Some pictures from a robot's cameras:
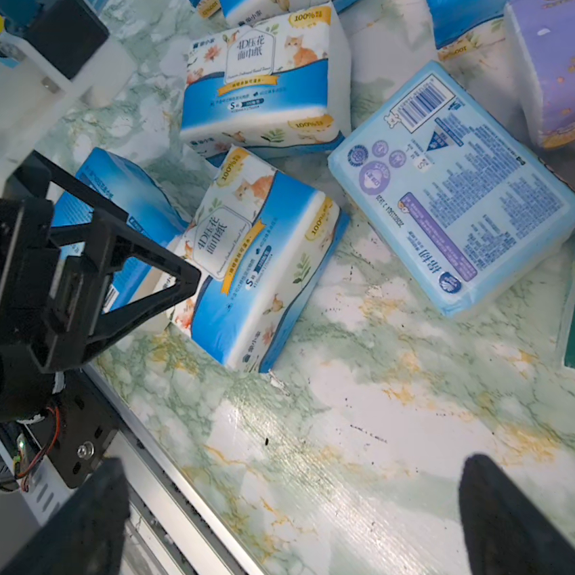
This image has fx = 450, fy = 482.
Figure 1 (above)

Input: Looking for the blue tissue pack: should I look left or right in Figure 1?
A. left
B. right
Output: B
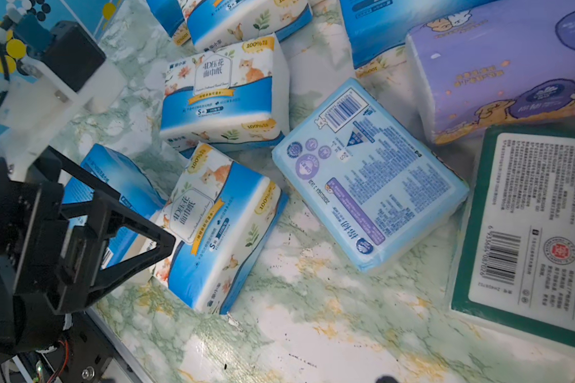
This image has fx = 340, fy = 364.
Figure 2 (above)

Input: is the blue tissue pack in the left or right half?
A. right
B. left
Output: A
